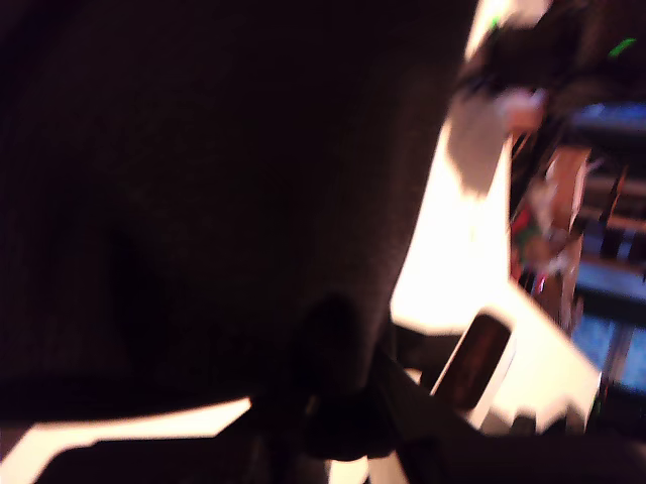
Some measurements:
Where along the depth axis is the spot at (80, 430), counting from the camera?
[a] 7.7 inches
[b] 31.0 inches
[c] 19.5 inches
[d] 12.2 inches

[a]

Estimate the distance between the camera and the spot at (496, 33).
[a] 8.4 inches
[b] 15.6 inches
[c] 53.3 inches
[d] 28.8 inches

[b]

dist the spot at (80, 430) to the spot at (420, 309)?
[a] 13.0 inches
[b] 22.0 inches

[a]

